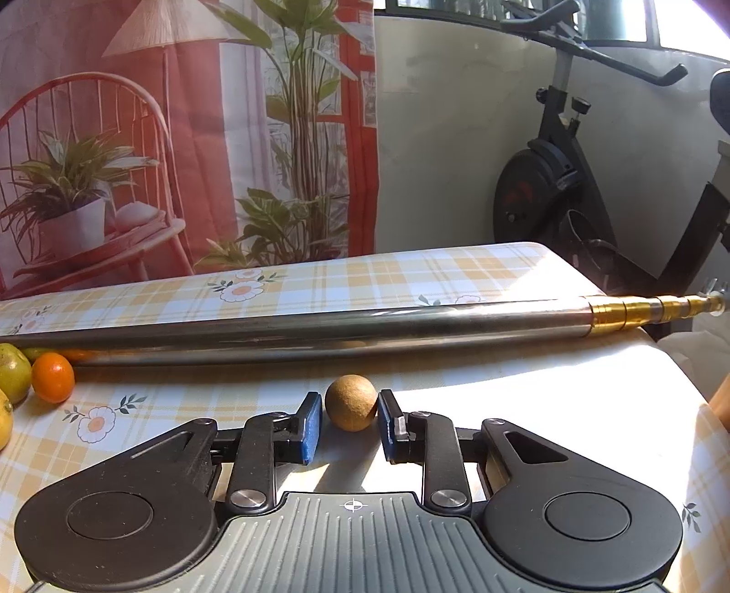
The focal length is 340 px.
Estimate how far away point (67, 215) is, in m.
0.429
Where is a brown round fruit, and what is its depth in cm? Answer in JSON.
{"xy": [351, 398], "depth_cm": 13.3}
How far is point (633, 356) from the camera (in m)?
0.189
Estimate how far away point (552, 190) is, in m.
0.752
